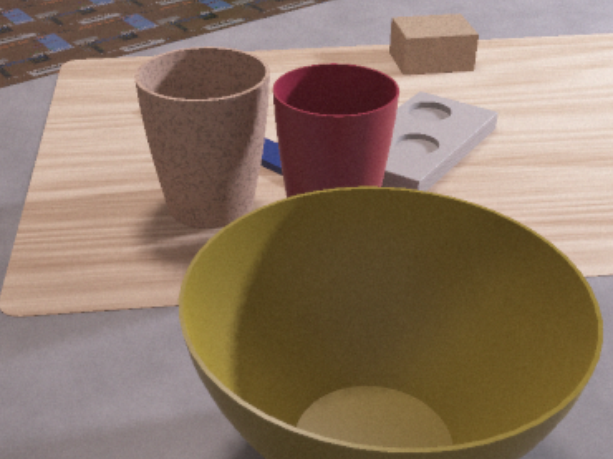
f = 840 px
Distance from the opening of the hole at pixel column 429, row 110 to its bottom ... 0.6 cm
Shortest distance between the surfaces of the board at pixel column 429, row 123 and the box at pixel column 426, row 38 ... 6.4 cm
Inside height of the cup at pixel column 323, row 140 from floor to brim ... 10.0 cm
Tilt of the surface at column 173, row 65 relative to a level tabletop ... 87°
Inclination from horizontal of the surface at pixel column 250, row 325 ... 61°
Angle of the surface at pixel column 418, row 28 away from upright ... 89°
